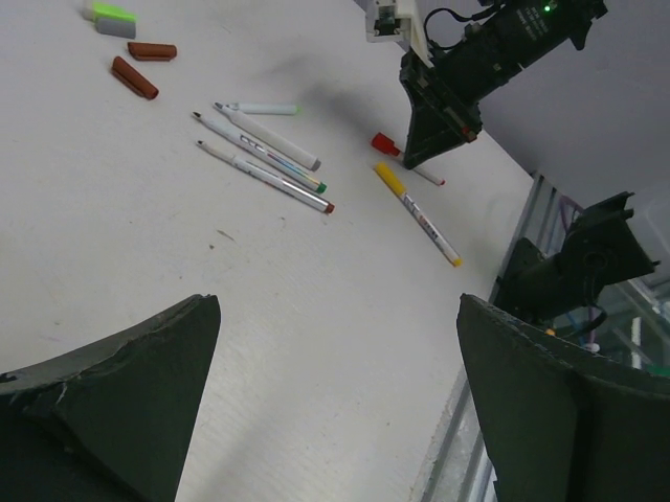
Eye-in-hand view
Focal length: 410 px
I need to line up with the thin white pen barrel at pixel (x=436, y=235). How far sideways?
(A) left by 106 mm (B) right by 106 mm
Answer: (B)
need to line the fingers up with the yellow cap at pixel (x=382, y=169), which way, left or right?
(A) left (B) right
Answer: (B)
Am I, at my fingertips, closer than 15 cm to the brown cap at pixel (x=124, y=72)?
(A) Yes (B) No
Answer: (B)
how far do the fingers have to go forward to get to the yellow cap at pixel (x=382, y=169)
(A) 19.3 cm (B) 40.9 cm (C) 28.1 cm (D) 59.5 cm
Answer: (C)
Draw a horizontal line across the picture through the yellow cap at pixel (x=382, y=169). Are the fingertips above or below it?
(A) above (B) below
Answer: (B)
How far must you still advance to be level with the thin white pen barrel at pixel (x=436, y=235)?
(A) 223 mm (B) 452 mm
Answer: (A)
